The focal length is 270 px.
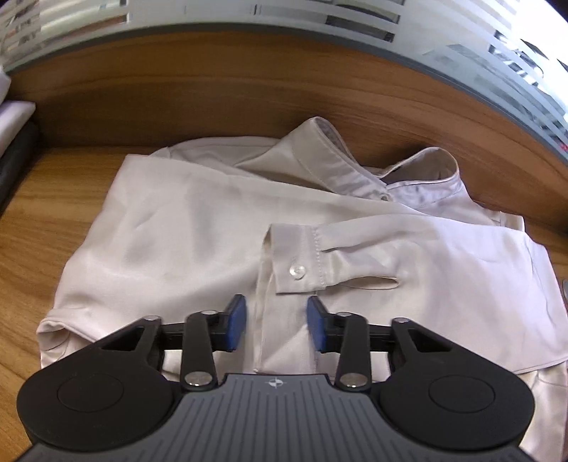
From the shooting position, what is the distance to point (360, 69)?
190 mm

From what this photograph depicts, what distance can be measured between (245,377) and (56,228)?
0.244m

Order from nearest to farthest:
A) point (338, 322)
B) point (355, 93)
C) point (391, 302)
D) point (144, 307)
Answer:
1. point (338, 322)
2. point (144, 307)
3. point (391, 302)
4. point (355, 93)

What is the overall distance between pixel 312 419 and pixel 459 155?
315 mm

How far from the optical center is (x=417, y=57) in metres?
0.173

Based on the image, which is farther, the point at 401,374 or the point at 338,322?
the point at 338,322

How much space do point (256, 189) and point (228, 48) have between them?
12.8 centimetres

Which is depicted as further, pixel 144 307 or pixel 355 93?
pixel 355 93

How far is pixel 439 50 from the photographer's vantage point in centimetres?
16.4

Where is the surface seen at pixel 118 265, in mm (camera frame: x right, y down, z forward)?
(-111, 17, 159)

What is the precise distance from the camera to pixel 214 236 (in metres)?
0.184

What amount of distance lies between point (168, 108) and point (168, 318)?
0.201 metres

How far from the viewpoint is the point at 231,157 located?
247 mm

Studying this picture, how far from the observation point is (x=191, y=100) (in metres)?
0.221

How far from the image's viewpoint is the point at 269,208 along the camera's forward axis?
0.689 ft

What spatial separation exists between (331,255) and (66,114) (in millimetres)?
332

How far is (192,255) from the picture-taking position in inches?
6.70

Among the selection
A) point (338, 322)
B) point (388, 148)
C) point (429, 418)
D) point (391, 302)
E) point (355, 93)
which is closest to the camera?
point (429, 418)

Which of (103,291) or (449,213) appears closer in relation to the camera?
(103,291)

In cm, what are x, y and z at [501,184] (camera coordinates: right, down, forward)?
(31.0, -7.7, 27.0)

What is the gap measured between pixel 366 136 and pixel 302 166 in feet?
0.258

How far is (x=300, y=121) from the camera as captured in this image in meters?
0.237

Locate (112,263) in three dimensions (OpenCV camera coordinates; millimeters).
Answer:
(-116, 16, 158)
